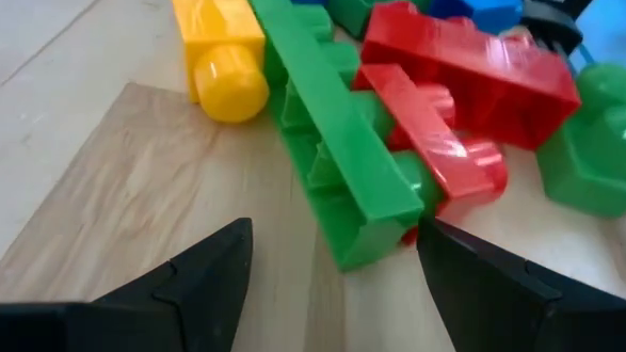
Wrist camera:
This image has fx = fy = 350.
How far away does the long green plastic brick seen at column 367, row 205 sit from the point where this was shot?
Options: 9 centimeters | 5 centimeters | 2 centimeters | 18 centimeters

9 centimeters

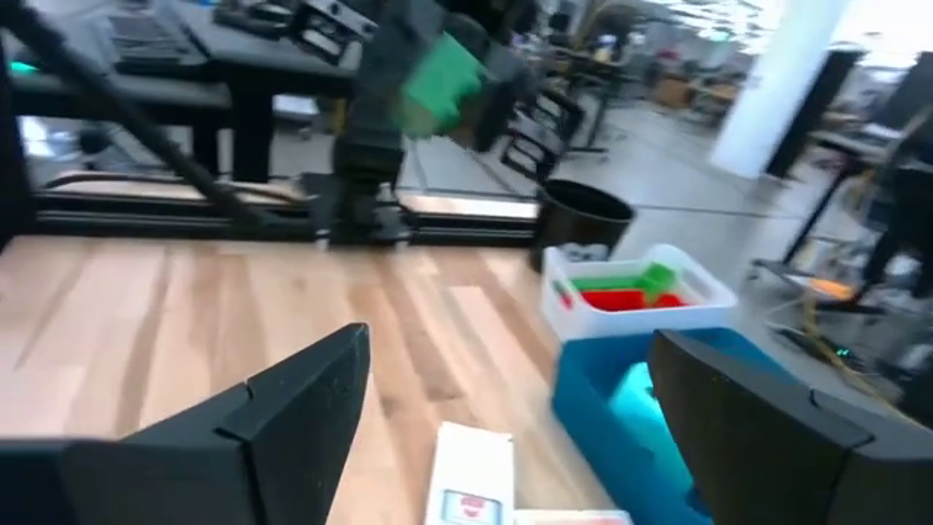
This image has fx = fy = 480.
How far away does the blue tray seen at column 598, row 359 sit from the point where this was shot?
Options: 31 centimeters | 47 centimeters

47 centimeters

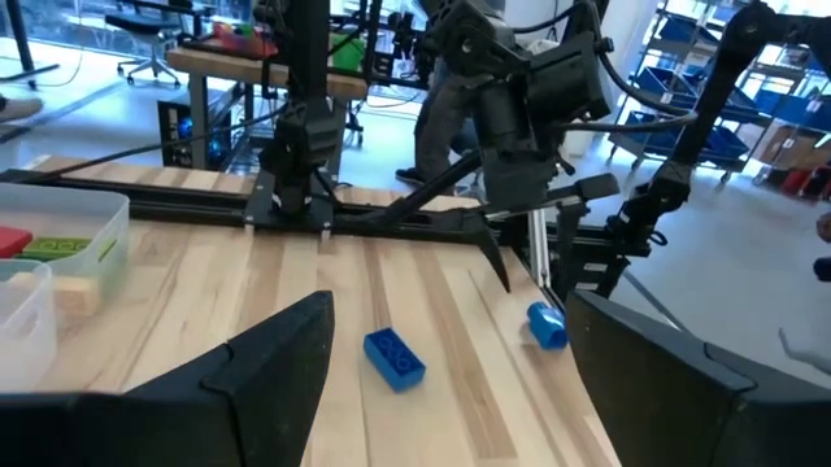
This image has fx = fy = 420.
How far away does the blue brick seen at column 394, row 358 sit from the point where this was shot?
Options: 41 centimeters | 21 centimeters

41 centimeters

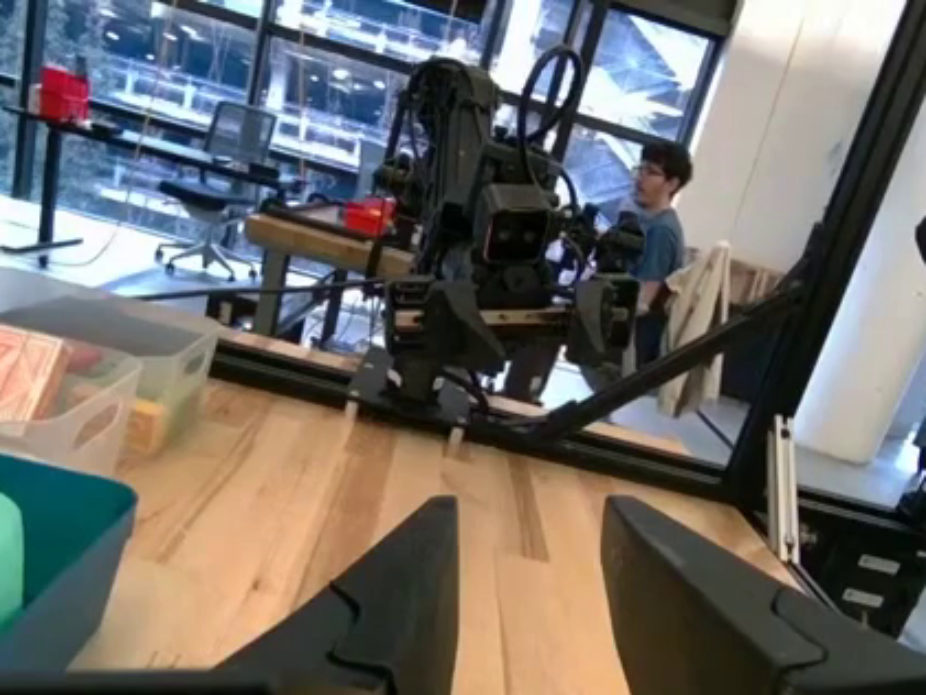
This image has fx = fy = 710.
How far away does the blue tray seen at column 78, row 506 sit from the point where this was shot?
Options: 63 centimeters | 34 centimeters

34 centimeters

